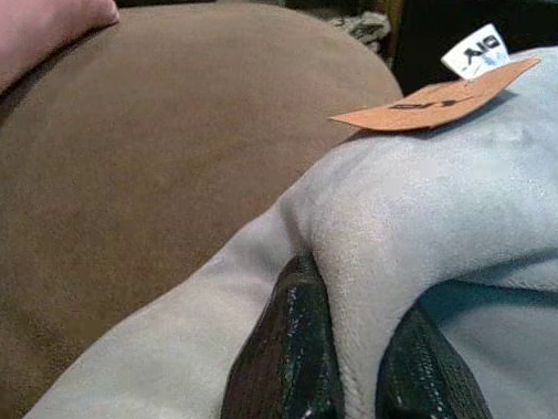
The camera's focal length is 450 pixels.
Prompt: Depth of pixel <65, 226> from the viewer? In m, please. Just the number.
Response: 0.230

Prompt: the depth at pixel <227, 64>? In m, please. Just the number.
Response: 0.389

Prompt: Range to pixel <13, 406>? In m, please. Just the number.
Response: 0.177

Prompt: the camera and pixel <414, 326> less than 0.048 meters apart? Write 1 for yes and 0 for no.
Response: 0

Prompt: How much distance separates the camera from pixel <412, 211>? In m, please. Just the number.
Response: 0.080

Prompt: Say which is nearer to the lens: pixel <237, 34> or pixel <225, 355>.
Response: pixel <225, 355>

